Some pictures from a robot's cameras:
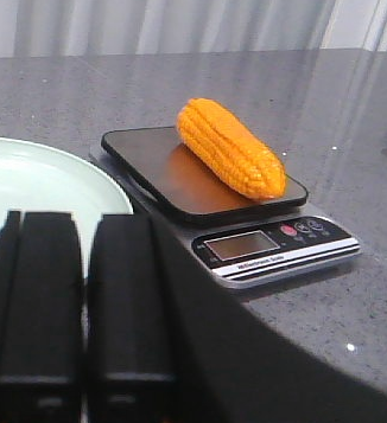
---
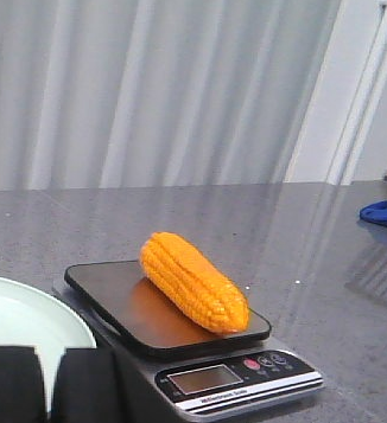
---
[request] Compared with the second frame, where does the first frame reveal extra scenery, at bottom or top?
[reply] bottom
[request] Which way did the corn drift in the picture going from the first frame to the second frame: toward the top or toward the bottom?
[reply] toward the bottom
